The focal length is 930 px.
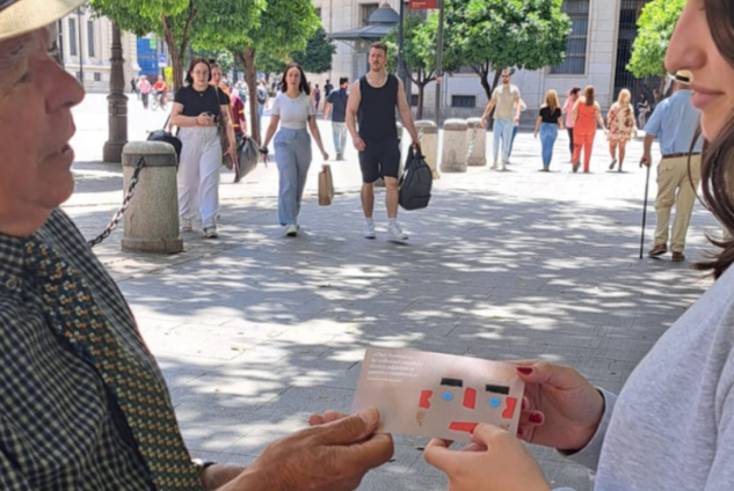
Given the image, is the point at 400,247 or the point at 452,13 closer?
the point at 400,247

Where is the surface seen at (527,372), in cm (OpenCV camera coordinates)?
(29, 23, 170)

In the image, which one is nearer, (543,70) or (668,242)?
(668,242)

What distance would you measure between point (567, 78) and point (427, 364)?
44835 millimetres

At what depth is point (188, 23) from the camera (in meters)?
18.8

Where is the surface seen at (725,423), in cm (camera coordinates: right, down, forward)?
(40, 20, 108)

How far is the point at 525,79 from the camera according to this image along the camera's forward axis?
44976 mm

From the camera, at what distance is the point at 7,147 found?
4.77ft

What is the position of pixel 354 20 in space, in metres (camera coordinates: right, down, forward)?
(-0.70, -12.17, 49.95)

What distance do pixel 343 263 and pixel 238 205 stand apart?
13.8ft

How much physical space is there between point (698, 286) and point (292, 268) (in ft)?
11.7

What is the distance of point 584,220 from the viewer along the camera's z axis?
1216 cm

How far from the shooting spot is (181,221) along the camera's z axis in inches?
409

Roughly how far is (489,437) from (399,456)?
2901mm

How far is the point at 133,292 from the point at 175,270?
95 centimetres

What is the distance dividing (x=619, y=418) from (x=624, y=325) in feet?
18.6

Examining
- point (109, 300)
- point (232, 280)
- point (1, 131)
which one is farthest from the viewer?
point (232, 280)

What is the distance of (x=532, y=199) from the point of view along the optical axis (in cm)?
1424

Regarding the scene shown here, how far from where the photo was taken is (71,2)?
63.1 inches

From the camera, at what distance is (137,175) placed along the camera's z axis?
8380mm

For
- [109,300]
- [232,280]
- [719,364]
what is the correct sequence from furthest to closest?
[232,280] > [109,300] > [719,364]

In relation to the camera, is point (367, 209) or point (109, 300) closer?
point (109, 300)

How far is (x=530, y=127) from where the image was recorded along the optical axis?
41.0 meters
